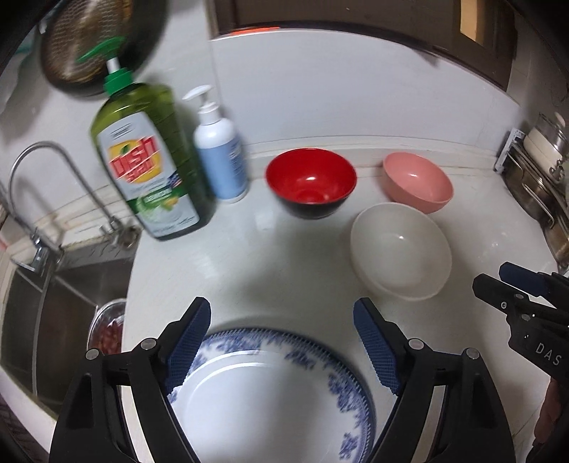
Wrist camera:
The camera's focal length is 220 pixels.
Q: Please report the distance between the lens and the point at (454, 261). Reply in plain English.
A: From the viewpoint of this photo, the point at (454, 261) is 24.0 cm away.
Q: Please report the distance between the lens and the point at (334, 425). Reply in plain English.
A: From the viewpoint of this photo, the point at (334, 425) is 13.7 cm away.
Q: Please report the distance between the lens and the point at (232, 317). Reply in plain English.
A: From the viewpoint of this photo, the point at (232, 317) is 22.5 cm away.
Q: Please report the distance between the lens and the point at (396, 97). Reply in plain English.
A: From the viewpoint of this photo, the point at (396, 97) is 26.2 cm away.
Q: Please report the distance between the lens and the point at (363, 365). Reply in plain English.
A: From the viewpoint of this photo, the point at (363, 365) is 18.4 cm away.
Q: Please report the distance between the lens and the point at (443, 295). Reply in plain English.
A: From the viewpoint of this photo, the point at (443, 295) is 21.6 cm away.
